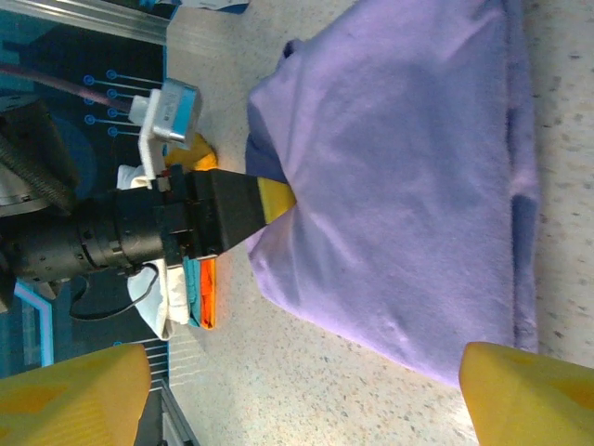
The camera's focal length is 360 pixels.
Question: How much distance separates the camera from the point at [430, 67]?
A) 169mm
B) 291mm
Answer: A)

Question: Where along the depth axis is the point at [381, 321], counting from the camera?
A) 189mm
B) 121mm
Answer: A)

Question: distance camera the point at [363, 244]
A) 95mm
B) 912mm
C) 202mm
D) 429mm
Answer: C)

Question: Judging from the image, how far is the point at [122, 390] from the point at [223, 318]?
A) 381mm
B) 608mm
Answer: A)

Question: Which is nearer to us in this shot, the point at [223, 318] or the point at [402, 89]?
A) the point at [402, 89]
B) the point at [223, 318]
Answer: A)

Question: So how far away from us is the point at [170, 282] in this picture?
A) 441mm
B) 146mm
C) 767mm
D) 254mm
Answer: A)

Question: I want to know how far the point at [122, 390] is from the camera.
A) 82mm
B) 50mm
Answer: A)

